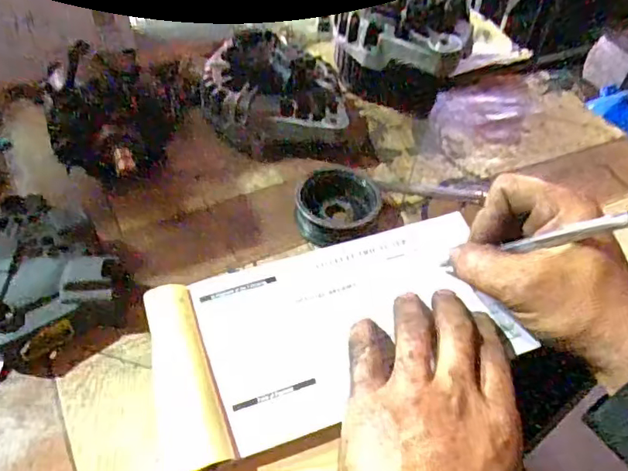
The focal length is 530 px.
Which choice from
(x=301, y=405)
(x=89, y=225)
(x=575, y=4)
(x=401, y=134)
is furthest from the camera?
(x=575, y=4)

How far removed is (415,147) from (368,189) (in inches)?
3.77

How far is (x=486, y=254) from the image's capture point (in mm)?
309

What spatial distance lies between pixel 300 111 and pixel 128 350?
0.747 ft

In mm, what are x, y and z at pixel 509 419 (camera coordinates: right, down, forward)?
(99, 93, 269)

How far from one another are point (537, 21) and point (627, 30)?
299mm

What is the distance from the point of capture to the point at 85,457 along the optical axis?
0.927 ft

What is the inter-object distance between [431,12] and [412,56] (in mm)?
49

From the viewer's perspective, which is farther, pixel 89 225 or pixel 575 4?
pixel 575 4

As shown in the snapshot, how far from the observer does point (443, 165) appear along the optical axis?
45.4 centimetres

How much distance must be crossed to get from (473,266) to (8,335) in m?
0.270

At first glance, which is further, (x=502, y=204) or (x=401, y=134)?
(x=401, y=134)

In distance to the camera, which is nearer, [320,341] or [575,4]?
[320,341]

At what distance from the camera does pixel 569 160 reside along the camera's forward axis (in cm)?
47.8

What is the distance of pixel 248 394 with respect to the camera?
30.2 cm

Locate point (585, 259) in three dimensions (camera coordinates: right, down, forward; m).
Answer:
(0.148, 0.013, 0.290)

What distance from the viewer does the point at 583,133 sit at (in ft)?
1.663

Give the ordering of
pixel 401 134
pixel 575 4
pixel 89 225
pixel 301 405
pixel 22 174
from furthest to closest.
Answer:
pixel 575 4, pixel 401 134, pixel 22 174, pixel 89 225, pixel 301 405

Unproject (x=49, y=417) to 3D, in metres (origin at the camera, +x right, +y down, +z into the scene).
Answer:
(-0.149, 0.103, 0.292)

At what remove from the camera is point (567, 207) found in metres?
0.306

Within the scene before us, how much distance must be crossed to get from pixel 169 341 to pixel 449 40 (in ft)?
1.044

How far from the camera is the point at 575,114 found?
0.532 m

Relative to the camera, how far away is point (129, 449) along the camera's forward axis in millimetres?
286
